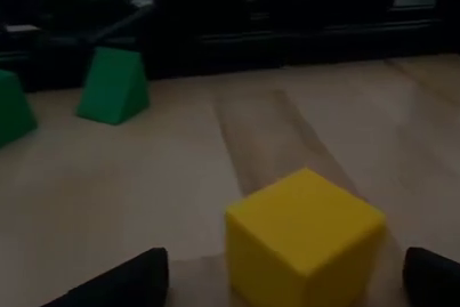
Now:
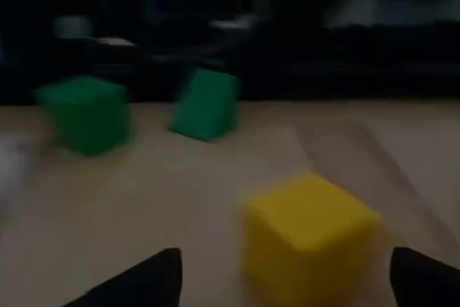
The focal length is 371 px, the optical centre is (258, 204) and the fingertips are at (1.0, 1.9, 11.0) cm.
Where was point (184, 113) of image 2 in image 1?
[88, 97]
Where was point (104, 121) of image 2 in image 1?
[1, 112]
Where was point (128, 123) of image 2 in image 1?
[31, 113]
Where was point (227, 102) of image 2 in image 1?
[137, 82]
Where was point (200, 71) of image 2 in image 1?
[101, 50]
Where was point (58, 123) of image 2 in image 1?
out of view
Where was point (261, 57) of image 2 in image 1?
[170, 31]
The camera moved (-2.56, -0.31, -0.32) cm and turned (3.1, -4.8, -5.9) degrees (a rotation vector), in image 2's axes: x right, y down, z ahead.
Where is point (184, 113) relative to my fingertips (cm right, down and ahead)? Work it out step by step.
In image 1: (88, 97)
Lens distortion: small
Without the rotation = (88, 97) rotated by (-3.1, 4.8, 5.9) degrees = (137, 107)
Shift in x = 137 − 184 = -47 px
Pixels from centre = 137 − 258 = -121 px
Depth = (focal length × move right − pixels from centre × move ahead) / shift = (371 × (-2.56) − (-121) × (-0.32)) / (-47) = (-949.76 − 38.72) / (-47) = -988.48 / (-47) = 21.0 cm
Right of the camera = (x − centre x) × depth / focal length = (184 − 258) × 21.0 / 371 = -4.2 cm
Down from the camera = (y − centre y) × depth / focal length = (113 − 204) × 21.0 / 371 = -5.2 cm
From the fingertips = (right, down, depth) − fingertips = (-4.2, -5.2, 21.0) − (1.0, 1.9, 11.0) = (-5.2, -7.1, 10.0) cm
If I closed now, would that point be between the fingertips? no
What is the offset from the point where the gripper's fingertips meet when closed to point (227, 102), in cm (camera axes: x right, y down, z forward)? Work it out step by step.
In image 1: (137, 82)
Lens distortion: small
Without the rotation = (137, 82) rotated by (-3.1, 4.8, 5.9) degrees = (184, 97)
Shift in x = 184 − 227 = -43 px
Pixels from centre = 184 − 258 = -74 px
Depth = (focal length × move right − pixels from centre × move ahead) / shift = (371 × (-2.56) − (-74) × (-0.32)) / (-43) = (-949.76 − 23.68) / (-43) = -973.44 / (-43) = 22.6 cm
Right of the camera = (x − centre x) × depth / focal length = (227 − 258) × 22.6 / 371 = -1.9 cm
Down from the camera = (y − centre y) × depth / focal length = (102 − 204) × 22.6 / 371 = -6.2 cm
From the fingertips = (right, down, depth) − fingertips = (-1.9, -6.2, 22.6) − (1.0, 1.9, 11.0) = (-2.9, -8.1, 11.6) cm
If I closed now, would that point be between the fingertips? no
